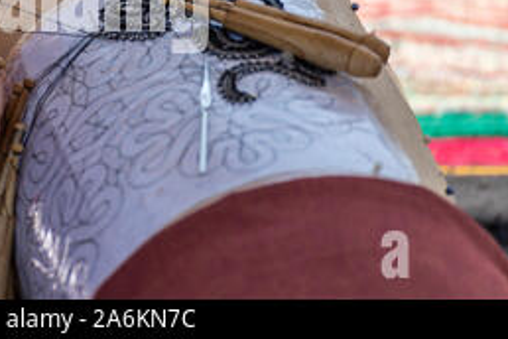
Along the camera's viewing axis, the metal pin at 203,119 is 60 cm out.
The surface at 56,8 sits 70 cm from the camera.
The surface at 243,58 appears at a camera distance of 63 cm.
